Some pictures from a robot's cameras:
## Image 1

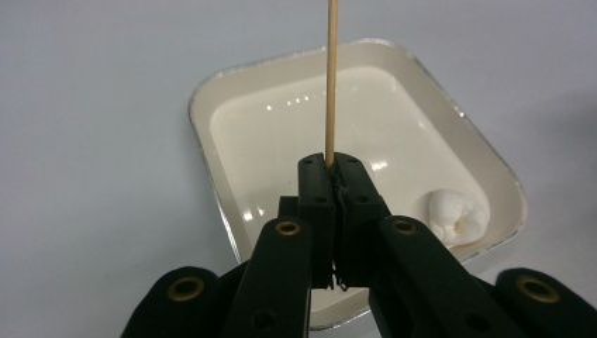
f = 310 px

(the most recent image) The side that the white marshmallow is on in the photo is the right.
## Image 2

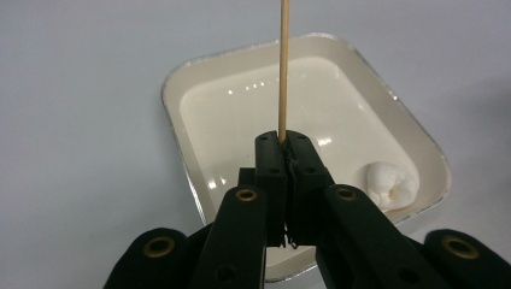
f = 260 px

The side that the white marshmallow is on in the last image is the right.
